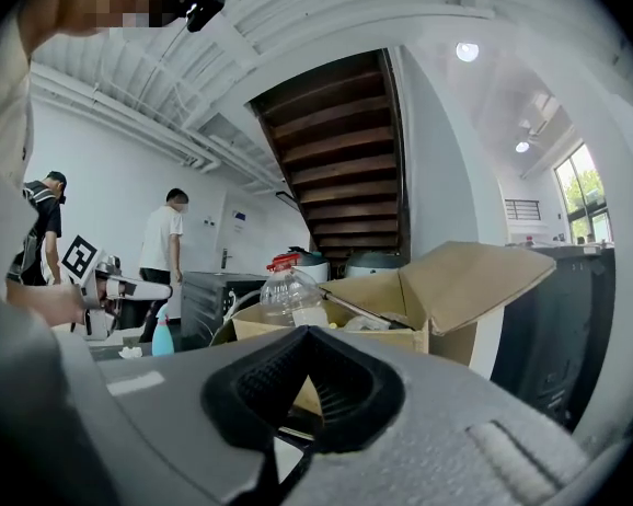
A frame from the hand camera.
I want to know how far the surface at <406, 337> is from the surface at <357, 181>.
175.7 cm
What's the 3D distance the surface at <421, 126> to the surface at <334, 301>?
125.0 cm
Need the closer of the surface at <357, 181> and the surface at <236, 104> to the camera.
The surface at <236, 104>
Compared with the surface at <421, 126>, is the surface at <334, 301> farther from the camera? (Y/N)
N
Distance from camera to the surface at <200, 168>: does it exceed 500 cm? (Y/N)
N
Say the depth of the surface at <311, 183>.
179.8 cm
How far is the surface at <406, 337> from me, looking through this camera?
23.9 cm
